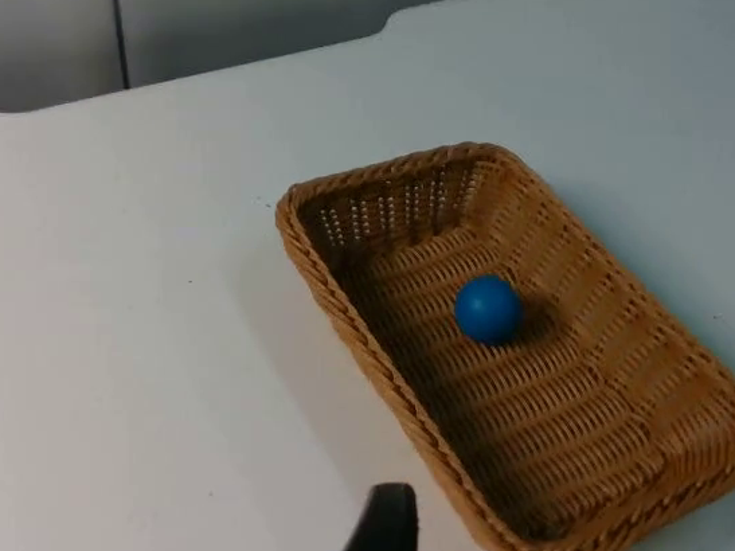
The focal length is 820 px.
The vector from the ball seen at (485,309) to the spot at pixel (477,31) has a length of 41.5 cm.
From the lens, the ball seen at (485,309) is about 52.1 cm away.
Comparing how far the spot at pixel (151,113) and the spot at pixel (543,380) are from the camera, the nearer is the spot at pixel (543,380).
